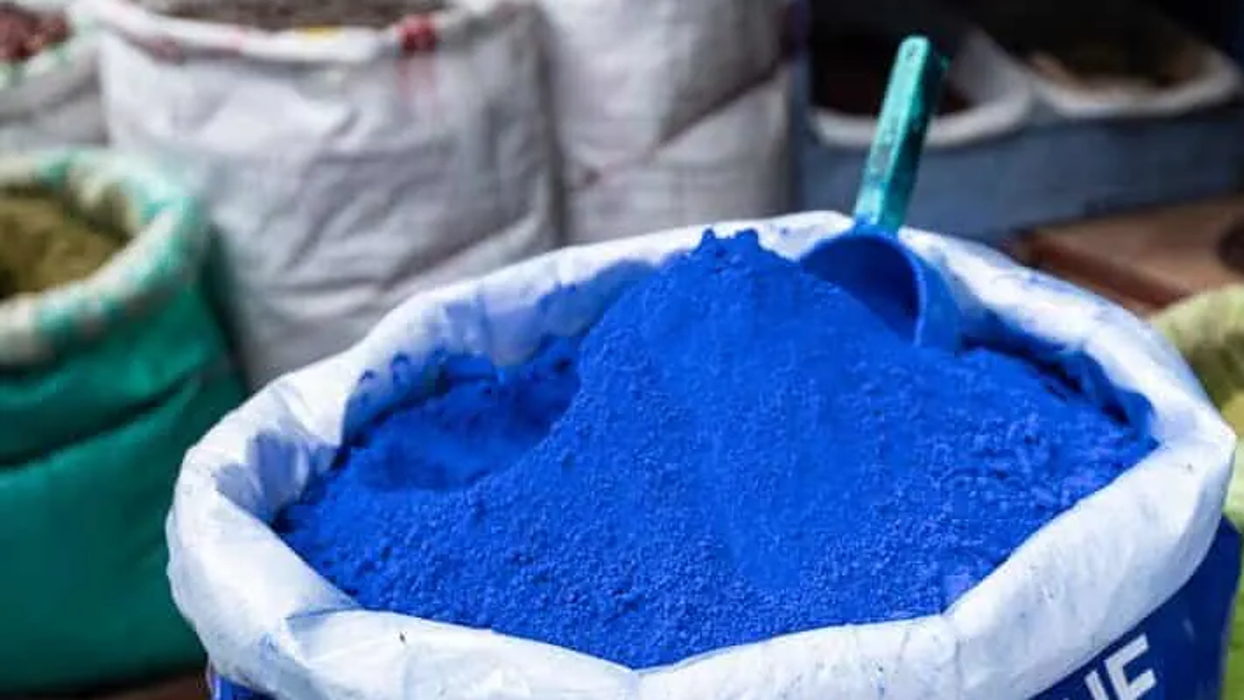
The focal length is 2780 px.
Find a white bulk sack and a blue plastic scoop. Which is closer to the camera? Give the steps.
White bulk sack: at (332, 146), depth ≈ 238.6 cm
Blue plastic scoop: at (886, 213), depth ≈ 192.6 cm
Compare the depths: 192.6 < 238.6
Closer to the camera: blue plastic scoop
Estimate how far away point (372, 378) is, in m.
1.869
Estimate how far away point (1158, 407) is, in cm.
179.4
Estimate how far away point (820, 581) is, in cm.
164.1
